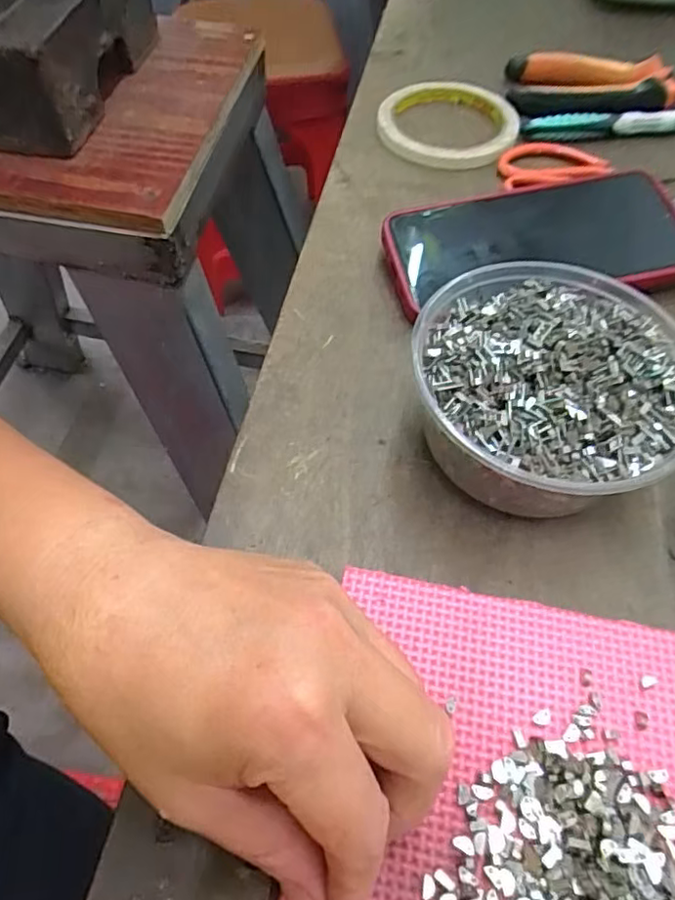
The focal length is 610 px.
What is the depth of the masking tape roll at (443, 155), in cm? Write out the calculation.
Endpoints: (375, 125), (520, 125)
Actual size ≈ 10.4 cm
Size in pixels = 520 - 375 = 145 px
Distance = focal length * actual size / size in pixels = 610 * 10.4 / 145 = 43.8 cm
